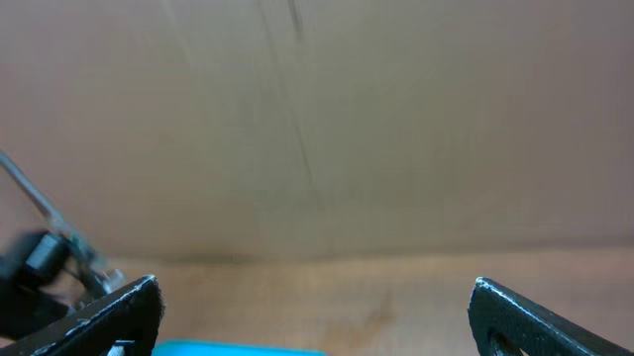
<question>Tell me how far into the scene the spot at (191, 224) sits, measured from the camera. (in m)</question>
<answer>0.808 meters or so.</answer>
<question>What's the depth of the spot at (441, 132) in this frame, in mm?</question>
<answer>I'd say 544 millimeters.</answer>
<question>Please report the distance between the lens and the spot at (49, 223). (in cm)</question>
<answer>92.3 centimeters, roughly.</answer>
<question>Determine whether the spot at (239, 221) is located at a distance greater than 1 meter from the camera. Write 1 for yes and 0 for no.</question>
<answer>0</answer>
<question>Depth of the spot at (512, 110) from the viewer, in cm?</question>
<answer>50.1 centimeters, roughly.</answer>
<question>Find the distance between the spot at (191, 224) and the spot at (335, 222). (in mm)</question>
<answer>Estimated: 369 millimeters.</answer>
